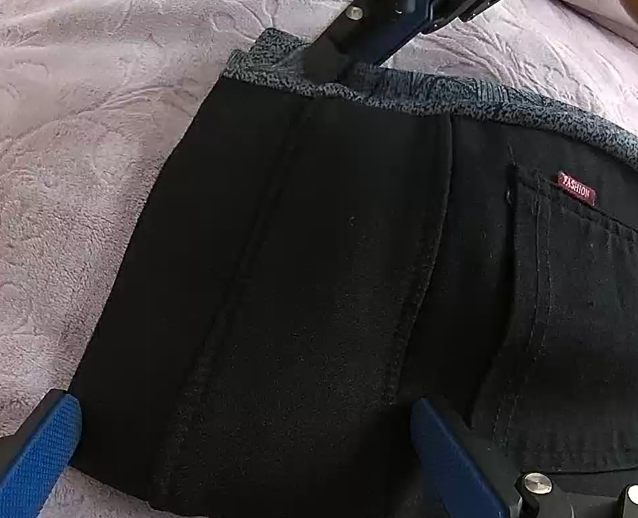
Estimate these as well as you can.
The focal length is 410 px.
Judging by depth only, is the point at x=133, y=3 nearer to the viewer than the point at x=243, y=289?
no
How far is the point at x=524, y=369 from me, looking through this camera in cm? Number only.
10.0
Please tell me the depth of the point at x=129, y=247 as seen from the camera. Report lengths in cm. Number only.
11.6
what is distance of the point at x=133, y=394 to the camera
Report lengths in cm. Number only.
9.6
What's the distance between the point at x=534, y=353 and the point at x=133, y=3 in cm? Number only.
25.7
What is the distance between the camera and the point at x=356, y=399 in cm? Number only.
9.7
